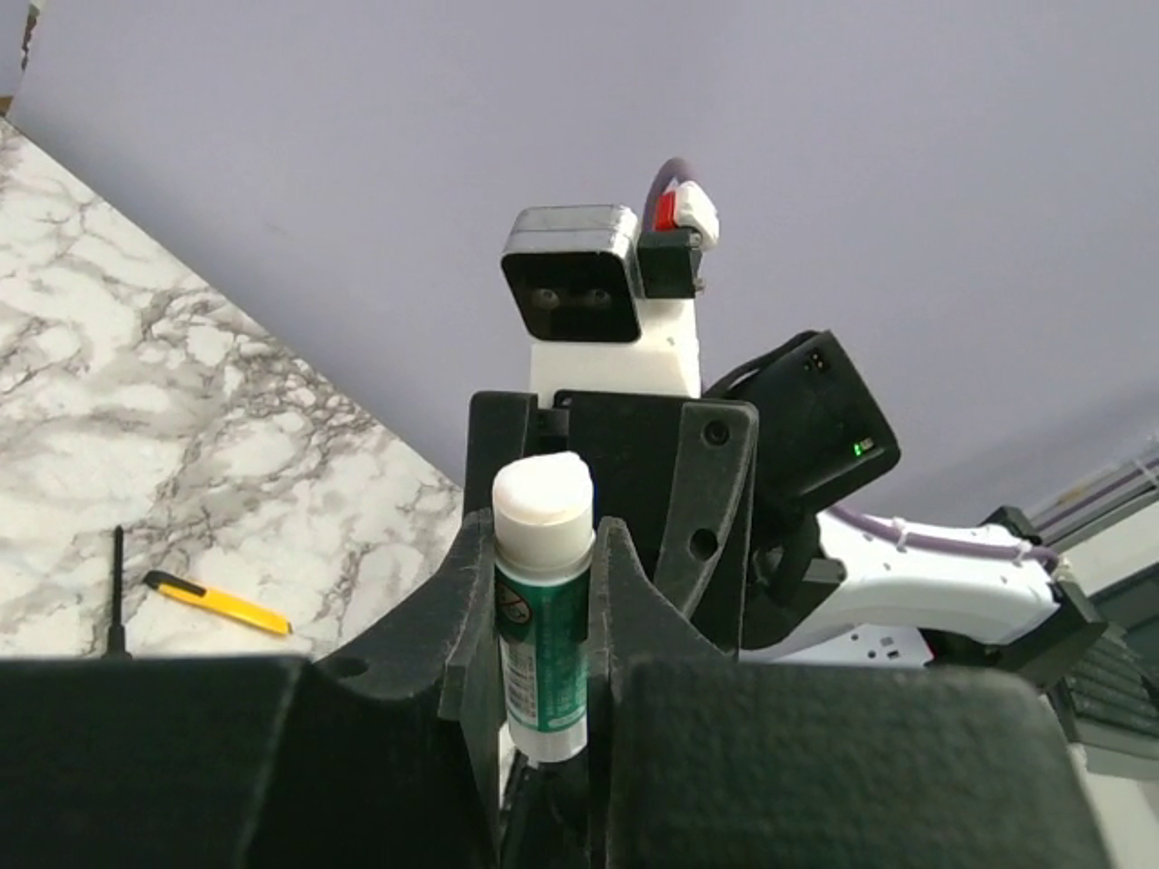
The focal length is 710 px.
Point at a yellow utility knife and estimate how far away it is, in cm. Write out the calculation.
Pixel: (167, 583)
Opposite edges: (145, 576), (290, 627)
Apparent size = sqrt((290 - 145)**2 + (627 - 576)**2) = 154 px
Real size ~ 10.5 cm
Depth = focal length * real size / apparent size = 710 * 10.5 / 154 = 48.4 cm
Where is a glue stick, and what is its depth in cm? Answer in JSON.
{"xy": [540, 496], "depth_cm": 11.7}
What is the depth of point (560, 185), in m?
0.651
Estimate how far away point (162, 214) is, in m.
0.716
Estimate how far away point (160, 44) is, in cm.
64.6
